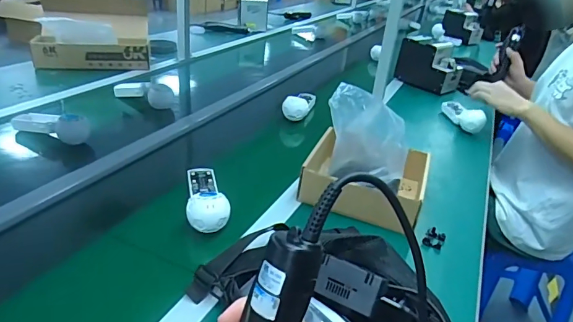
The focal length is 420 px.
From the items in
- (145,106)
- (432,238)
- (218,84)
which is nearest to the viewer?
(432,238)

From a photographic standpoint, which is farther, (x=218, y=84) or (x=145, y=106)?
(x=218, y=84)

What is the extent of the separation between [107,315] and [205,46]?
157.5 centimetres

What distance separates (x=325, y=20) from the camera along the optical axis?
2797mm

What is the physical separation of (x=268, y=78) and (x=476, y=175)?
125.2cm

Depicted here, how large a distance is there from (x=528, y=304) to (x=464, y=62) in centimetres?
92.3

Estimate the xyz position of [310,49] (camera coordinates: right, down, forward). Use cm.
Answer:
(12.5, -57.1, 216.9)

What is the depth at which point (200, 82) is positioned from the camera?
201.0 centimetres

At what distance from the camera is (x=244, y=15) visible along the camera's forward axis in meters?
1.988

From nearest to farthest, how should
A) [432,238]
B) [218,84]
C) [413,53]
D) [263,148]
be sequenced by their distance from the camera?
[432,238] < [413,53] < [263,148] < [218,84]

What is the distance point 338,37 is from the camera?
275.8 cm

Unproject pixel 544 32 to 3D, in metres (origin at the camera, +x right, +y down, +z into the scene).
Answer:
(0.831, -0.414, 1.369)

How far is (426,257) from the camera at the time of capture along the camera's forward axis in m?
0.669

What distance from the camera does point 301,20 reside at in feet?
8.231

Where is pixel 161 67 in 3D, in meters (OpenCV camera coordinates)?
(-0.429, -0.321, 1.455)

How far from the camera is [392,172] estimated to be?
696 millimetres

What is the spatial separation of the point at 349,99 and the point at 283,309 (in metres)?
0.513

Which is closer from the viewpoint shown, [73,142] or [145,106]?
[73,142]

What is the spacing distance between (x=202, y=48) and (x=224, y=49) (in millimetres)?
106

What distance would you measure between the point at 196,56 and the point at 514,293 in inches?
65.01

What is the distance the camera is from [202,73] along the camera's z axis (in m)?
1.998

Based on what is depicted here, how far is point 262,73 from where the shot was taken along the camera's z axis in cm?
205.1

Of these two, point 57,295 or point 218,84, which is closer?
point 57,295
